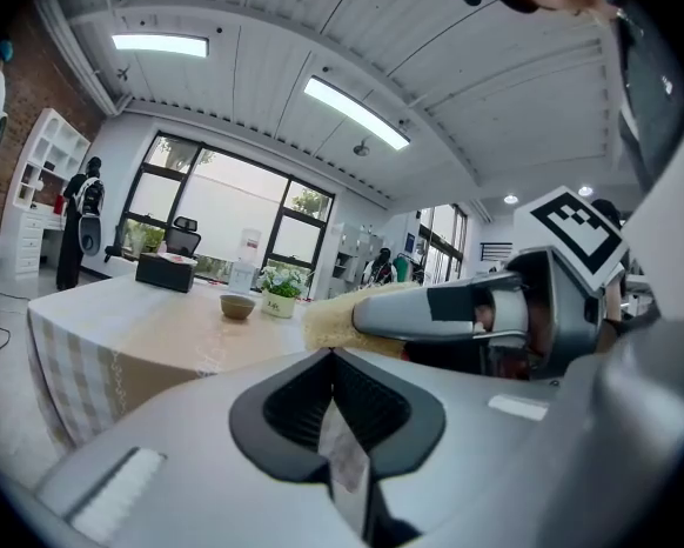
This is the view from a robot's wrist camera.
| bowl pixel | x=239, y=308 |
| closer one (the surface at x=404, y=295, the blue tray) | Not in frame. |
